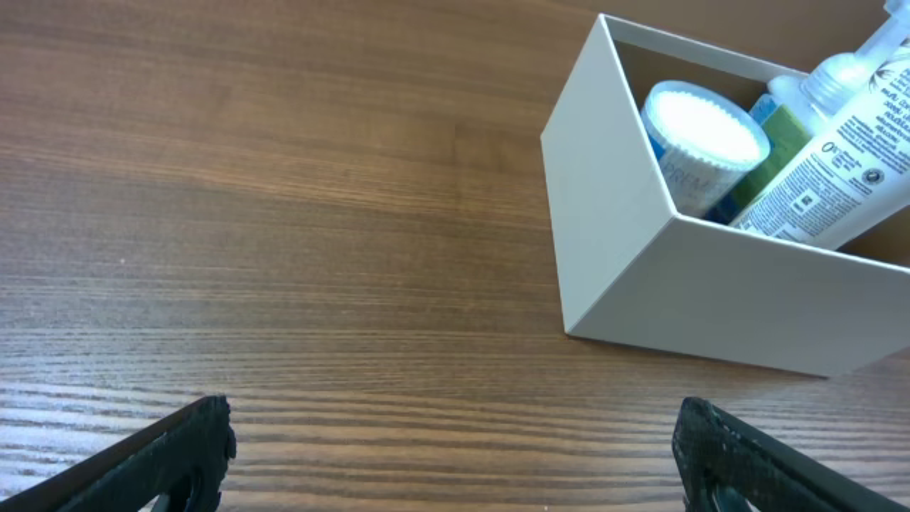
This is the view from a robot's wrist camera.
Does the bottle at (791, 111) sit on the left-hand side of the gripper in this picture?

Nope.

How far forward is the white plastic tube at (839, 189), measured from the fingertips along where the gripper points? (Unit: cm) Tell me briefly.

Approximately 15.8 cm.

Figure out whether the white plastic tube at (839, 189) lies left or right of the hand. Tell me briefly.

Right, that's it.

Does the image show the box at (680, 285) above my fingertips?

Yep.

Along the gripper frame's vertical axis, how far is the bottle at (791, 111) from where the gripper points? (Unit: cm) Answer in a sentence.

The gripper should go 2.7 cm up.

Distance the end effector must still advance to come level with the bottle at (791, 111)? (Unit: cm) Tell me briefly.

The bottle at (791, 111): 23.4 cm.

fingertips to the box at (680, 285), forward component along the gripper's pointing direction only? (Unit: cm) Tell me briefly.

Close to 11.8 cm.

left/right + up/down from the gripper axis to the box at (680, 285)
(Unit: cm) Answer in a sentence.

It's 10.6 cm to the right and 3.5 cm down in the gripper's frame.

